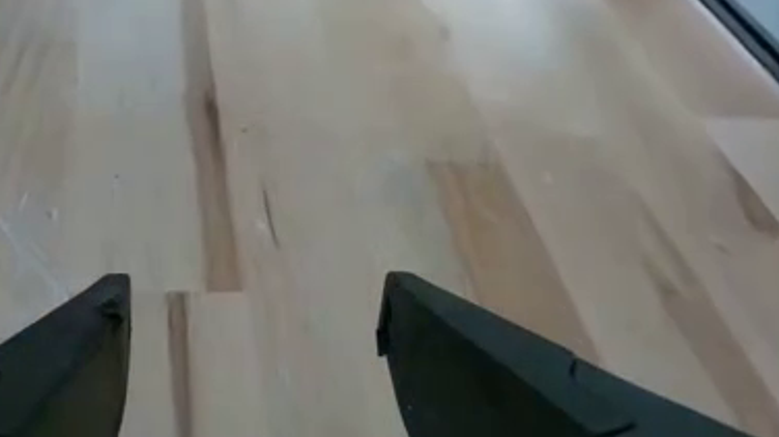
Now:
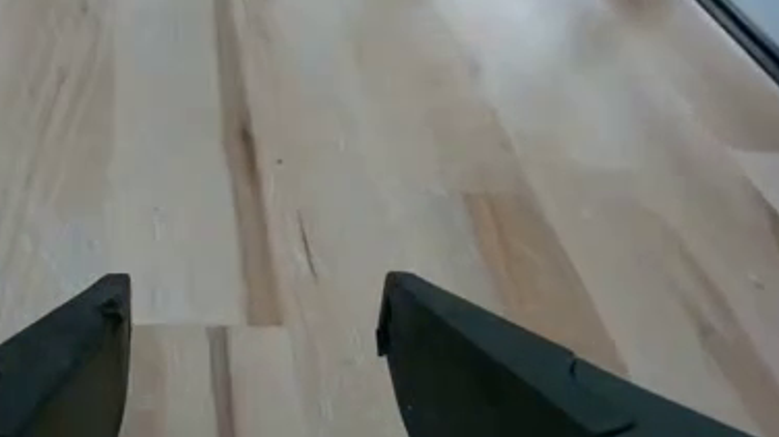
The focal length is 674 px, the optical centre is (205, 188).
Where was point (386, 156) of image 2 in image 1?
[352, 124]
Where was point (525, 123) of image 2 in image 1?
[493, 91]
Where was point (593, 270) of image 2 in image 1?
[557, 235]
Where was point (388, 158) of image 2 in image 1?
[354, 126]
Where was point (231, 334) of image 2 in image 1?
[189, 300]
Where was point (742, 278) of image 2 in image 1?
[706, 242]
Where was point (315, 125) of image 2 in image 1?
[281, 94]
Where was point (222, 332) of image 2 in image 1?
[181, 298]
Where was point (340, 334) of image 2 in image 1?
[300, 300]
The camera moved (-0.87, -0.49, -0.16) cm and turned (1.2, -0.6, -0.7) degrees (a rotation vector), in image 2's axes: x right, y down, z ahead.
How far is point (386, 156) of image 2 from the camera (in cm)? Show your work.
Match in image 1: (352, 124)
Lens distortion: small
With the camera's turn undone = (352, 124) rotated by (-1.2, 0.6, 0.7) degrees = (360, 140)
Parallax in x = 360 − 386 = -26 px
Pixels from centre = 360 − 205 = 155 px
Depth = (focal length × move right − pixels from centre × move ahead) ÷ parallax = (674 × (-0.87) − 155 × (-0.16)) ÷ (-26) = (-586.38 − (-24.8)) ÷ (-26) = -561.58 ÷ (-26) = 21.6 cm
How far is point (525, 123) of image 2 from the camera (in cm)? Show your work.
Match in image 1: (493, 91)
Lens distortion: small
With the camera's turn undone = (493, 91) rotated by (-1.2, 0.6, 0.7) degrees = (502, 109)
Parallax in x = 502 − 525 = -23 px
Pixels from centre = 502 − 205 = 297 px
Depth = (focal length × move right − pixels from centre × move ahead) ÷ parallax = (674 × (-0.87) − 297 × (-0.16)) ÷ (-23) = (-586.38 − (-47.52)) ÷ (-23) = -538.86 ÷ (-23) = 23.4 cm
